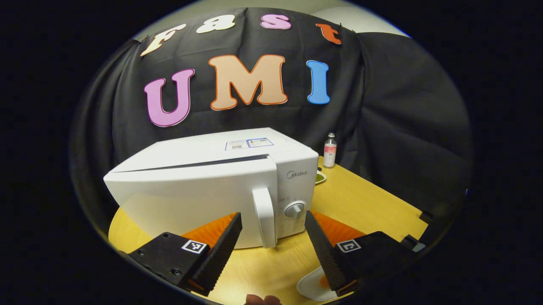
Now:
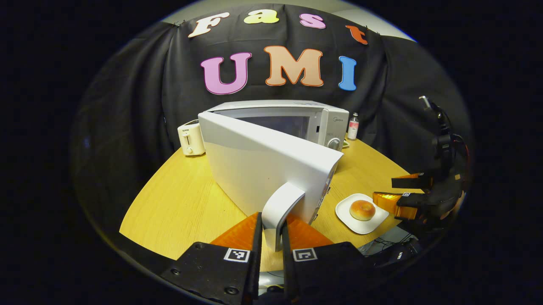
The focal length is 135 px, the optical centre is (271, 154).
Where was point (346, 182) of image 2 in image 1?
hidden
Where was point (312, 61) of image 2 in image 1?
[272, 71]
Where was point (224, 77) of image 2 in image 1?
[167, 104]
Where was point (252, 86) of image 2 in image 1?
[196, 113]
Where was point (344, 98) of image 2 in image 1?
[316, 115]
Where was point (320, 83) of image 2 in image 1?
[284, 99]
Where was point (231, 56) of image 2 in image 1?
[173, 76]
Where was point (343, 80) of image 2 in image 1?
[313, 91]
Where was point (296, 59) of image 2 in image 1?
[249, 70]
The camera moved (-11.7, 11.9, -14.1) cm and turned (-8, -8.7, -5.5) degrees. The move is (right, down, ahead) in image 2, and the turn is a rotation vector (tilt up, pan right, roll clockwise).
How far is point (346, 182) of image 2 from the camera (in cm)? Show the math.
Match in image 1: hidden, so can't triangulate
Depth ≈ 39.2 cm
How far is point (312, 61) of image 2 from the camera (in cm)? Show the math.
Match in image 1: (272, 71)
Lens distortion: too large to triangulate
Depth ≈ 55.9 cm
